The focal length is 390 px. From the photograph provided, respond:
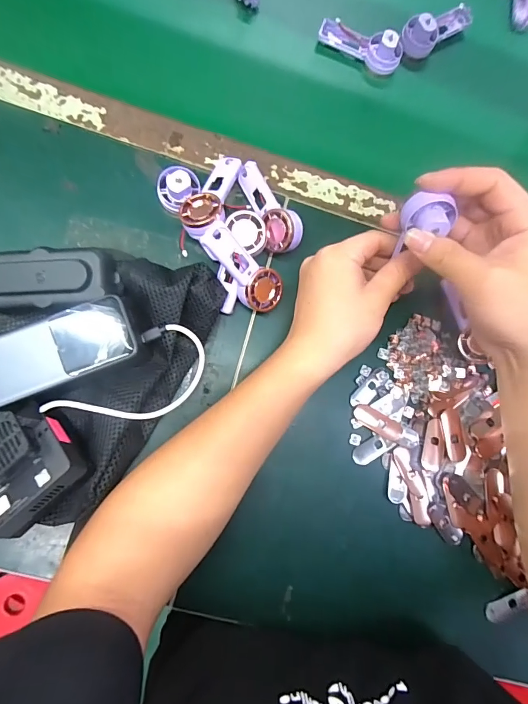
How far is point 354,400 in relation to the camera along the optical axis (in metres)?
0.38

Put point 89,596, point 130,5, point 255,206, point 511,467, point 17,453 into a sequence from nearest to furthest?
point 89,596 < point 17,453 < point 511,467 < point 255,206 < point 130,5

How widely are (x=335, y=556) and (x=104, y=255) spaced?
343mm

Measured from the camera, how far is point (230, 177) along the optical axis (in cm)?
36.8

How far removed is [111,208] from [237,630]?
15.82 inches

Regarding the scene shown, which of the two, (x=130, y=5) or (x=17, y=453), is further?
(x=130, y=5)

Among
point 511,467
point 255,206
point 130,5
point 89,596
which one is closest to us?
point 89,596

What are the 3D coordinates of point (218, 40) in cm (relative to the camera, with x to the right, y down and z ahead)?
(-5.1, -34.5, 42.7)

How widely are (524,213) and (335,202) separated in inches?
7.21

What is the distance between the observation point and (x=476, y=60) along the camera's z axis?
45.9 cm

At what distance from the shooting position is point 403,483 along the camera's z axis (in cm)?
37.3

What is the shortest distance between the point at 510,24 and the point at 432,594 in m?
0.65

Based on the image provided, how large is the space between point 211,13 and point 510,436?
0.53 meters

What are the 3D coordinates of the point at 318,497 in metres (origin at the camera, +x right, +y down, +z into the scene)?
(0.052, 0.140, 0.372)

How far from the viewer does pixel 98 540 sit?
27.2 cm

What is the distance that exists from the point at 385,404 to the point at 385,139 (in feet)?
1.03

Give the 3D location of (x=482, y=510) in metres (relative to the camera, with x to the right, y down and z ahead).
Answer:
(0.211, 0.153, 0.372)

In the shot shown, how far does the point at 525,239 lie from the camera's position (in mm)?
265

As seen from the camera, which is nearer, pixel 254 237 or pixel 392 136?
pixel 254 237

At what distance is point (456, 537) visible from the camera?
0.38m

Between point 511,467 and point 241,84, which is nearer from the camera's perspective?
point 511,467

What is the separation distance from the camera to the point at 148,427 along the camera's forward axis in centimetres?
34.8

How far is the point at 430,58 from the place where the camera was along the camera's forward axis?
451 millimetres
